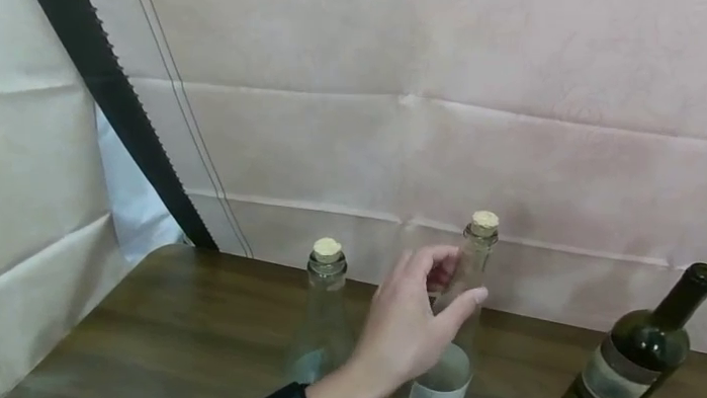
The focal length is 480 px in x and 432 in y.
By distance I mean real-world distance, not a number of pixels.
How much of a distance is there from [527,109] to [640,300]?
0.368 meters

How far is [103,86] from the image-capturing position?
1.836ft

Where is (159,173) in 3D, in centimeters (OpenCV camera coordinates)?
(-25.5, -3.5, 66.3)

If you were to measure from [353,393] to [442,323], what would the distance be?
0.091 meters

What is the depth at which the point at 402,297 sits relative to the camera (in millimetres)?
377

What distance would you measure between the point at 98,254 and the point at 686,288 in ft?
2.323

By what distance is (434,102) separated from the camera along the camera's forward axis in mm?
507

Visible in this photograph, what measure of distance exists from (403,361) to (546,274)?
37.3cm

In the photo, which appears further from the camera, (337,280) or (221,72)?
(221,72)

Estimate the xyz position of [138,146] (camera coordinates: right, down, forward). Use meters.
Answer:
(-0.264, -0.069, 0.629)

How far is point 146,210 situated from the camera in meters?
0.748

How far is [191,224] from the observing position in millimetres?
760

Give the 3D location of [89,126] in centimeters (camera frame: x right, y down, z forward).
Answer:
(-30.2, -8.9, 59.0)

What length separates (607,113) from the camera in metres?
0.456

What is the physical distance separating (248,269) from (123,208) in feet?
0.694

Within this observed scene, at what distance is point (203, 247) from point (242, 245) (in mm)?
90

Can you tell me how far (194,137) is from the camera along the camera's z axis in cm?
59.8

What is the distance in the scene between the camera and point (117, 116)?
23.30 inches

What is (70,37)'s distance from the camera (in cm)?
51.8
